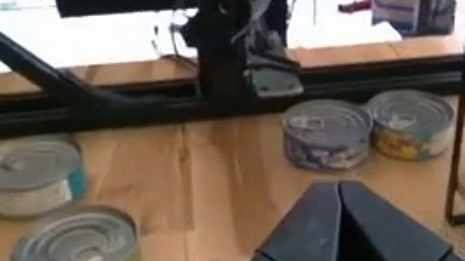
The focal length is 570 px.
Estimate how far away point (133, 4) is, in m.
0.910
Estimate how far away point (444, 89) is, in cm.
65.7
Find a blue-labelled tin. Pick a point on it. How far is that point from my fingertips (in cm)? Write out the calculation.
Where the fingertips would meet: at (345, 205), depth ≈ 10.9 cm
Blue-labelled tin: at (326, 124), depth ≈ 54.1 cm
Forward = object depth − fingertip depth = 54.1 − 10.9 = 43.2 cm
Right of the fingertips ≈ 2.3 cm
Down from the fingertips ≈ -0.3 cm
Total distance = √(forward² + right² + down²) = √(43.2² + 2.3² + (-0.3)²) = 43.3 cm
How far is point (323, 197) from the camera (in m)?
0.096
